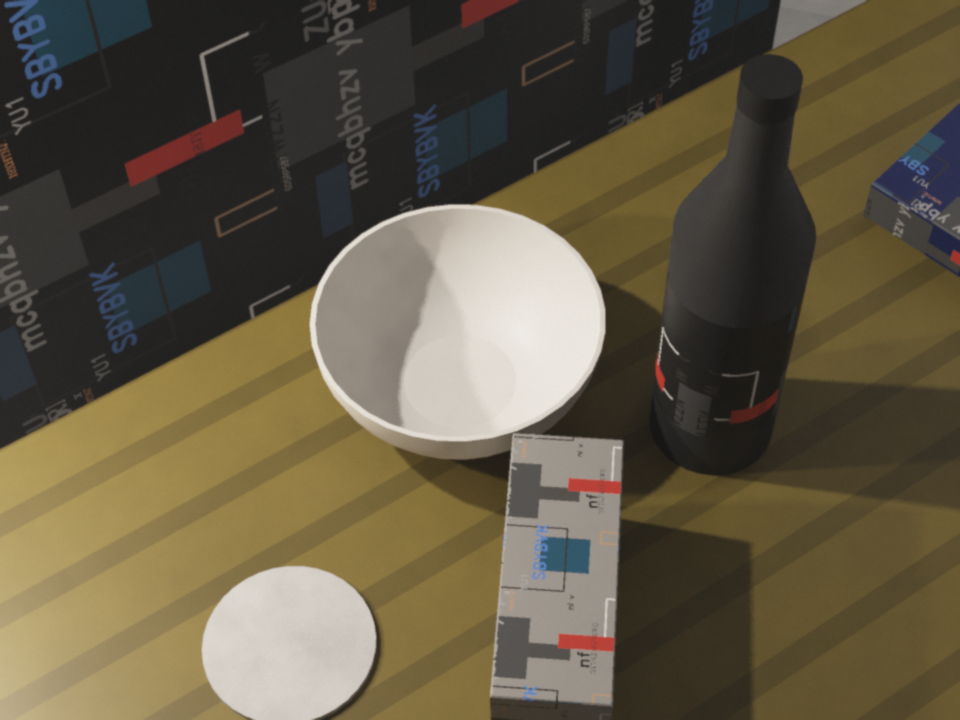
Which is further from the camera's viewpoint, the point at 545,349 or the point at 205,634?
the point at 545,349

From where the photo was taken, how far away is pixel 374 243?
108.5cm

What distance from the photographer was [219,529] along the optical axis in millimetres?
1036

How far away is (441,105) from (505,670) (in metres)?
0.726

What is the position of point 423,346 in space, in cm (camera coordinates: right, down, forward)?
(-3.6, -0.9, 110.8)

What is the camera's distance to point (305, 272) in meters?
1.559

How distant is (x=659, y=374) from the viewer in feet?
3.341

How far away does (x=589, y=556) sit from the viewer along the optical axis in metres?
0.925

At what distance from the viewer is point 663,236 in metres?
1.164

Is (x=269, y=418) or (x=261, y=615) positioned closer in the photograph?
(x=261, y=615)

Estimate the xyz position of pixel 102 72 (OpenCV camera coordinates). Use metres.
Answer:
(-0.272, -0.207, 1.251)

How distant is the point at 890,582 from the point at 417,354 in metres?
0.323

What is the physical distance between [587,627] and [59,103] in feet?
1.949

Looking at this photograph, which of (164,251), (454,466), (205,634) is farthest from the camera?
(164,251)

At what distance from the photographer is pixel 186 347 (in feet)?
5.036

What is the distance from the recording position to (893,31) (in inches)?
50.17

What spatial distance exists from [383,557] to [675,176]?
35.3 centimetres
